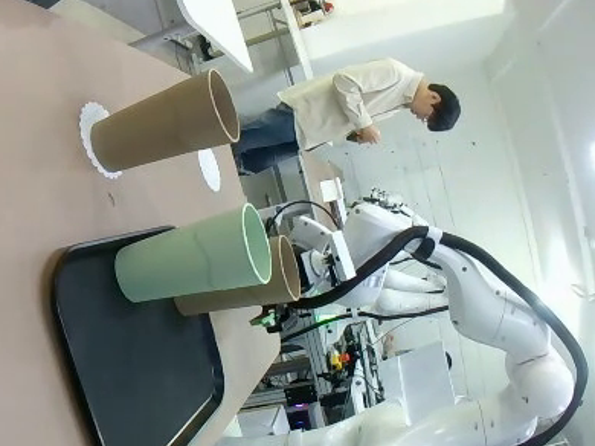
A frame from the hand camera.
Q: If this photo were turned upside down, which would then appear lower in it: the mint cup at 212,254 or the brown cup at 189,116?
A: the brown cup
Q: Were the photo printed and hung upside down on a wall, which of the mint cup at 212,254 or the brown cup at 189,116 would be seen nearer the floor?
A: the brown cup
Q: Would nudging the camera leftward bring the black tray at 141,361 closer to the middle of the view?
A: yes
